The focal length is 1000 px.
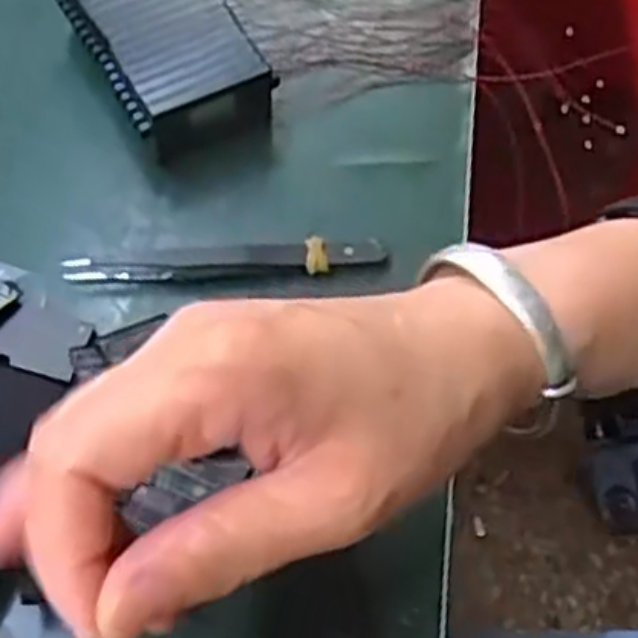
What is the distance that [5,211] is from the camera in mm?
386

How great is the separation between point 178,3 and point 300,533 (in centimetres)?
26.3

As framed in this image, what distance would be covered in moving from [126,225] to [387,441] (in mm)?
190

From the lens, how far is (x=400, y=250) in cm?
37.7

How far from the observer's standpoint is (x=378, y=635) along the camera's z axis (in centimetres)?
29.7

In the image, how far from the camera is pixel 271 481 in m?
0.229

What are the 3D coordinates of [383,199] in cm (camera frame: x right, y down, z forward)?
(2.4, -4.6, 38.8)

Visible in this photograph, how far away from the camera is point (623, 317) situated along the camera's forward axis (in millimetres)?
277

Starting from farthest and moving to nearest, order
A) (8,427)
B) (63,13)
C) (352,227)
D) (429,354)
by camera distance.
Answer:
(63,13) > (352,227) > (8,427) > (429,354)

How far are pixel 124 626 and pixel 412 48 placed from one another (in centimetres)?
29.5

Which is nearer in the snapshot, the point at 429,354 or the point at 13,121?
the point at 429,354

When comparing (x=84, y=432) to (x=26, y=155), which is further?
(x=26, y=155)

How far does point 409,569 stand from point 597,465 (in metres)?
0.066

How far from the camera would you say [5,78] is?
417mm

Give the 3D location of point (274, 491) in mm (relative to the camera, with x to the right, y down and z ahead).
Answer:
(-10, 40, 227)

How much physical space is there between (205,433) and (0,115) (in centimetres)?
24.7

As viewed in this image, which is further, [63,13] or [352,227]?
[63,13]

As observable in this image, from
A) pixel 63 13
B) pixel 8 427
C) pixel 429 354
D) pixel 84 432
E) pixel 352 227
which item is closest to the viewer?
pixel 84 432

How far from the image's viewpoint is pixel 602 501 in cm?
31.1

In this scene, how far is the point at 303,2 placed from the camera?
1.462 ft

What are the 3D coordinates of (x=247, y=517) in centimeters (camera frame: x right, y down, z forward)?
(-1.6, 4.5, 22.3)

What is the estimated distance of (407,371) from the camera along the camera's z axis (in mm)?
238

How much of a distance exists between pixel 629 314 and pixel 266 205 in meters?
0.157
